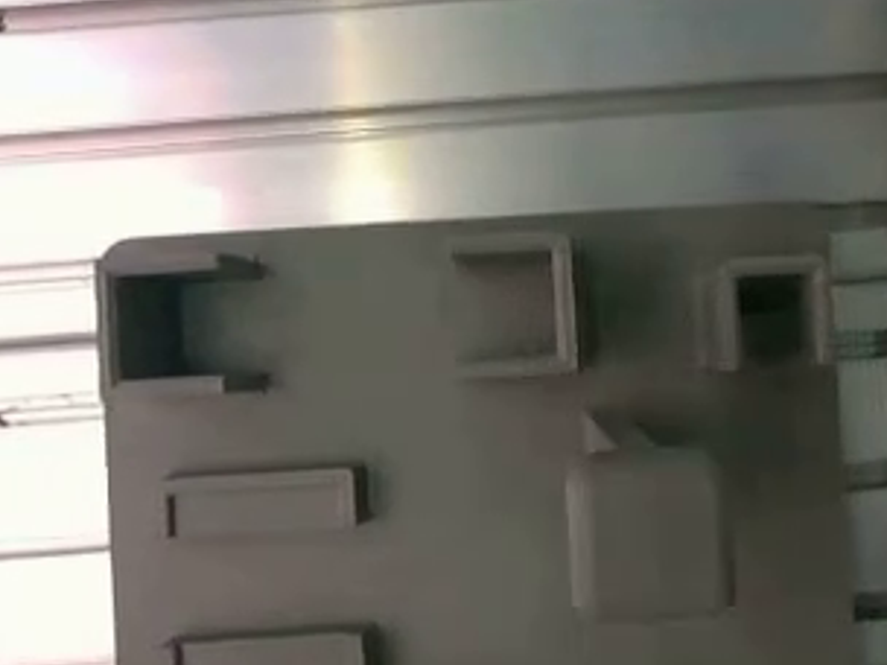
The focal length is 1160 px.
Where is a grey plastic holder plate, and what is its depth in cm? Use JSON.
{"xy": [488, 485], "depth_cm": 34.0}
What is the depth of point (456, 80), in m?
0.350
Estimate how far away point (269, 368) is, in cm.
34.0
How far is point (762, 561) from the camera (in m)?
0.342
